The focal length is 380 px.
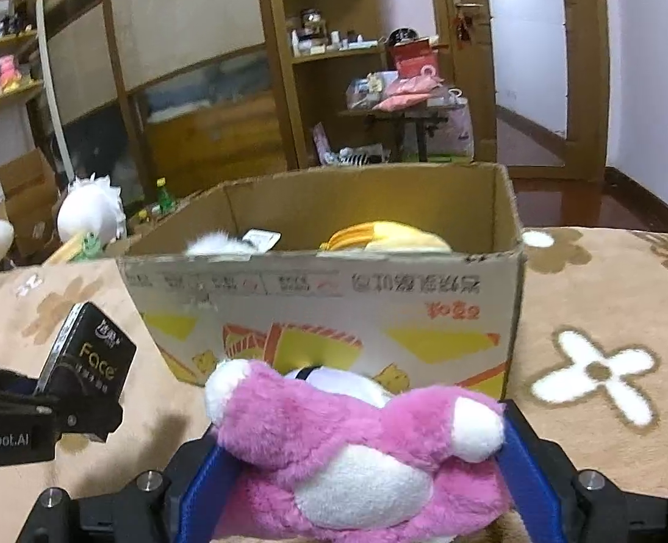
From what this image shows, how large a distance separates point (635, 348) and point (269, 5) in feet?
4.411

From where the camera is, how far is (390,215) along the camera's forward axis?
297 millimetres

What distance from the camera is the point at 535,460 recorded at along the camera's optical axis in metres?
0.072

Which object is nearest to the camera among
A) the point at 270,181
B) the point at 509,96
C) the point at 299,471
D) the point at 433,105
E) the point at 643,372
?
the point at 299,471

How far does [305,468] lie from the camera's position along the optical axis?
3.76 inches

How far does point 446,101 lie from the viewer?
107.2 centimetres

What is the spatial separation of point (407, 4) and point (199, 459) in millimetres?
1899

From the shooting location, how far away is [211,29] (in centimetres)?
110.4

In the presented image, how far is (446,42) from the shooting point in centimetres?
147.3

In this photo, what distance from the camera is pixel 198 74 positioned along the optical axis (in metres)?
1.294

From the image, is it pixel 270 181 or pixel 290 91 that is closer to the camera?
pixel 270 181

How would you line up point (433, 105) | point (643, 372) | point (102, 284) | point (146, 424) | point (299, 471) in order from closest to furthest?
point (299, 471)
point (643, 372)
point (146, 424)
point (102, 284)
point (433, 105)

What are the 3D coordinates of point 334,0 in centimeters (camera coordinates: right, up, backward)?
(-2.7, 106.5, -120.4)

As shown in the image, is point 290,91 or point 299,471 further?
point 290,91

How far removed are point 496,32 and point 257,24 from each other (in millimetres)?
1148

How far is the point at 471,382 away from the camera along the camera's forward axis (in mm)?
181

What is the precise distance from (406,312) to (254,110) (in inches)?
53.71

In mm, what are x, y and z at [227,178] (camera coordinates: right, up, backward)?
(-438, 385, -1479)

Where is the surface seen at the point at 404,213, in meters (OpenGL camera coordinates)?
(0.055, 0.046, -0.292)

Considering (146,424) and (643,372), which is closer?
(643,372)

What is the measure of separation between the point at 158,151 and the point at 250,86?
500mm

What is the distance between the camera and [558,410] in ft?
0.602

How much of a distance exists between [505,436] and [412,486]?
3.1 cm
